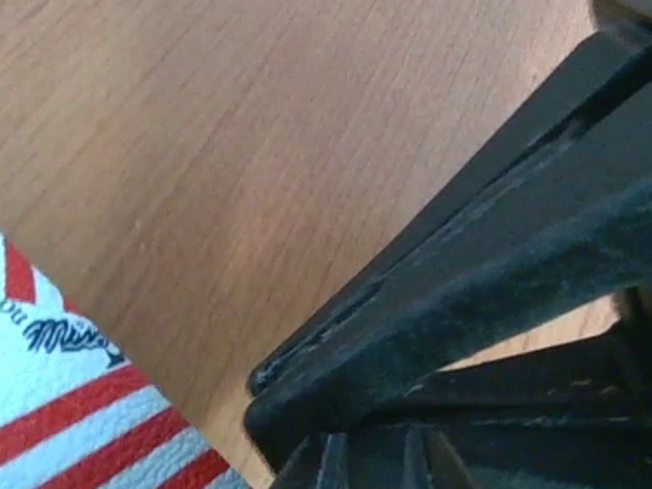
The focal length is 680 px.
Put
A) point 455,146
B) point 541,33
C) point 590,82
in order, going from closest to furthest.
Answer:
point 590,82 → point 455,146 → point 541,33

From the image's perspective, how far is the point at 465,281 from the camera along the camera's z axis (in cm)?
7.7

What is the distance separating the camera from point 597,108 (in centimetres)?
8.6

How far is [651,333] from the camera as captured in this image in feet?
0.318

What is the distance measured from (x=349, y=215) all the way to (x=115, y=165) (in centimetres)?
4.9

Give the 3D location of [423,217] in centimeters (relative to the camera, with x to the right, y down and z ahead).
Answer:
(1.4, -0.4, 9.7)

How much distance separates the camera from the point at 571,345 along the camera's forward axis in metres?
0.115

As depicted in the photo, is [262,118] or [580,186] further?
[262,118]

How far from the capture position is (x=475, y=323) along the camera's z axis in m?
0.079

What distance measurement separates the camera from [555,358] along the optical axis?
0.367ft

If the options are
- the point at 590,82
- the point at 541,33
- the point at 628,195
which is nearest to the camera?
the point at 628,195

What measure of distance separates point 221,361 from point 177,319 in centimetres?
1.1

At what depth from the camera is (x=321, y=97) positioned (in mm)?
154

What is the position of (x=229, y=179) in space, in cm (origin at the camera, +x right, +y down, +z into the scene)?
(-1.9, -1.3, 13.9)

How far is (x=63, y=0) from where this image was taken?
0.134m

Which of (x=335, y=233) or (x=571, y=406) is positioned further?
(x=335, y=233)

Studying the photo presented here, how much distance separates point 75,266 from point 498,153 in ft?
0.248

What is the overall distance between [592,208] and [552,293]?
0.036 ft

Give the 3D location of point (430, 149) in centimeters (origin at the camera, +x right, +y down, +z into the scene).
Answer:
(2.6, -2.3, 16.4)

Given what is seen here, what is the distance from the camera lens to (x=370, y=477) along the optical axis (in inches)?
3.86

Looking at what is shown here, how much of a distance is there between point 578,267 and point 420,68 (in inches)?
4.35

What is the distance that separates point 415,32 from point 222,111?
0.059m
